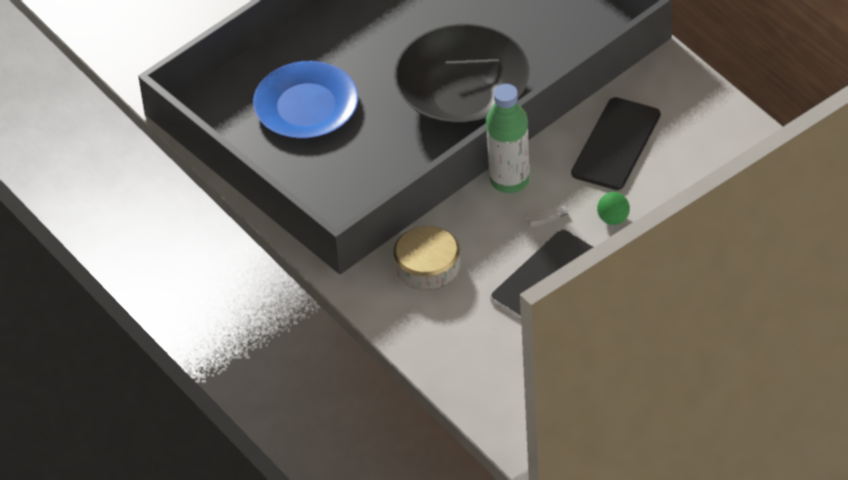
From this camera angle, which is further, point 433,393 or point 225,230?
point 225,230

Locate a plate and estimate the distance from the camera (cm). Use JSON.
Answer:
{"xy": [305, 99], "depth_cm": 454.8}

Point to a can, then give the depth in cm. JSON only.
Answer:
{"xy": [427, 257], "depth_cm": 431.6}

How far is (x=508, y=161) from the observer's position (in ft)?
14.374

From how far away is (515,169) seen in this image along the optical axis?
14.419 ft

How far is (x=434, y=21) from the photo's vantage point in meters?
4.637

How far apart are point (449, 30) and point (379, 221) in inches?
13.82

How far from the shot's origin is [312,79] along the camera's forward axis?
14.985 feet

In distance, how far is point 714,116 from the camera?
14.758ft

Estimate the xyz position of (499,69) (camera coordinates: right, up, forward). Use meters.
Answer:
(0.101, 0.229, 4.553)

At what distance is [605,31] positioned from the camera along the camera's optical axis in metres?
4.608

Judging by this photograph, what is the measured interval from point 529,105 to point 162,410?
0.649m

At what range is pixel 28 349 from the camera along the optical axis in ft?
14.953

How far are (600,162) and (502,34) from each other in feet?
0.783

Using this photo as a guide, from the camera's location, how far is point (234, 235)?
5.585 meters

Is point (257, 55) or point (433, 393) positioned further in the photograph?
point (257, 55)

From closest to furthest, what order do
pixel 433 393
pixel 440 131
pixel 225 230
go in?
1. pixel 433 393
2. pixel 440 131
3. pixel 225 230

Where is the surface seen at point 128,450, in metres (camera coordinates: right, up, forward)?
(-0.384, -0.274, 4.412)

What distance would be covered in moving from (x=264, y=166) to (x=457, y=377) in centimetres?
44.4
